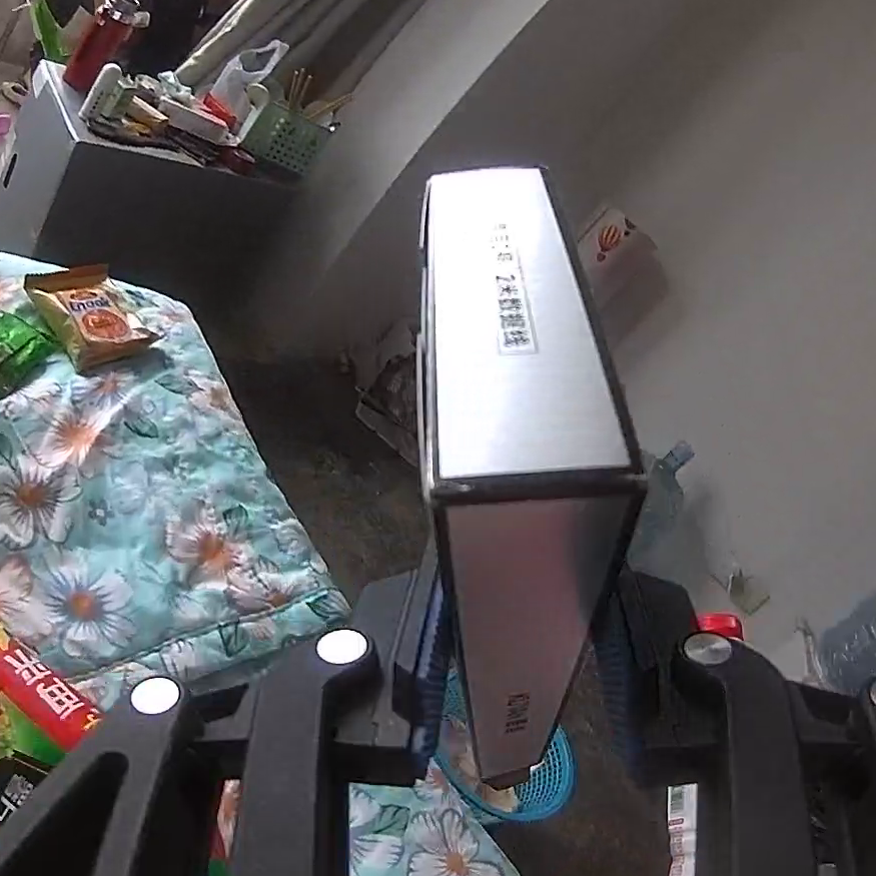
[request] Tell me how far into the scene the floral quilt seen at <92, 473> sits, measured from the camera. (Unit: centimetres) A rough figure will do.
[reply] Measured from the camera, the floral quilt seen at <92, 473> is 31 centimetres away.
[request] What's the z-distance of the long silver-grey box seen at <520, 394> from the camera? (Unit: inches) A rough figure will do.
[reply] The long silver-grey box seen at <520, 394> sits 3 inches from the camera.
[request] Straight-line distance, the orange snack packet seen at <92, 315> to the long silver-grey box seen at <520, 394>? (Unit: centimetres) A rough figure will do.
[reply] The 3D distance between the orange snack packet seen at <92, 315> and the long silver-grey box seen at <520, 394> comes to 46 centimetres.
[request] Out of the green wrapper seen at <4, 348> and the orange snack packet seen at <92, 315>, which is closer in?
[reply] The nearer to the camera, of the green wrapper seen at <4, 348> and the orange snack packet seen at <92, 315>, is the green wrapper.
